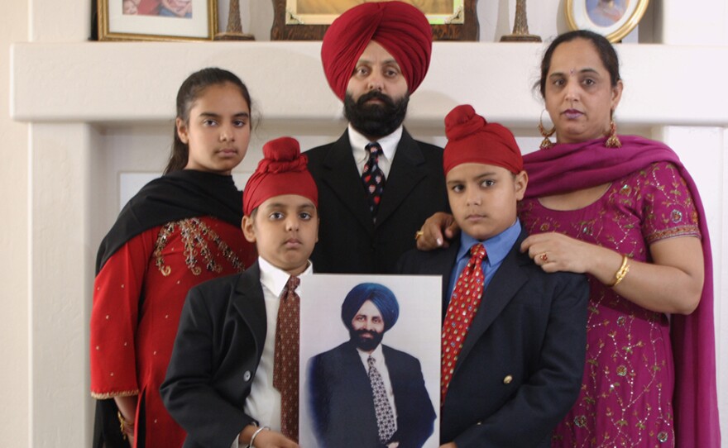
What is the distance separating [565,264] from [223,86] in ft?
3.20

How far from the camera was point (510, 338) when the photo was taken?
152cm

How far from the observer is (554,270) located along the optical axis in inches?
60.7

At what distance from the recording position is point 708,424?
5.77 ft

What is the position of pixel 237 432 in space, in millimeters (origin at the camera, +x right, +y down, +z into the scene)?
(-238, 393, 1461)

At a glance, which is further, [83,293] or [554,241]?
[83,293]

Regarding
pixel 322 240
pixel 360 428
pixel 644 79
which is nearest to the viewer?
pixel 360 428

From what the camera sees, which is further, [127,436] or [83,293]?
[83,293]

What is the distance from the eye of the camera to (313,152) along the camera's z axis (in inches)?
81.0

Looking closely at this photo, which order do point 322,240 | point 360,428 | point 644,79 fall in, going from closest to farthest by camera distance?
point 360,428 → point 322,240 → point 644,79

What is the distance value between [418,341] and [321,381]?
0.64 ft

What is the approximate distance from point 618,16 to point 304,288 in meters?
1.62

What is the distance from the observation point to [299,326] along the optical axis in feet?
5.12

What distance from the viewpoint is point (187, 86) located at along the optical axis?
2027 millimetres

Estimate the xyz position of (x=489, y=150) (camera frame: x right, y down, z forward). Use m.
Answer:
(0.25, -0.15, 1.56)

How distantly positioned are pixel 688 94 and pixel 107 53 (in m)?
1.86

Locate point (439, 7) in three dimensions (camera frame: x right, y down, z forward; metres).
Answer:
(0.25, -0.71, 2.53)

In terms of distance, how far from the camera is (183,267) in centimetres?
193

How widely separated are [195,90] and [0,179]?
1.05 meters

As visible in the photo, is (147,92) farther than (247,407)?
Yes

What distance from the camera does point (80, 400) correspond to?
251cm

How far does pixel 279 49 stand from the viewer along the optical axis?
2488 millimetres

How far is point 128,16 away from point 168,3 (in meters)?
0.14
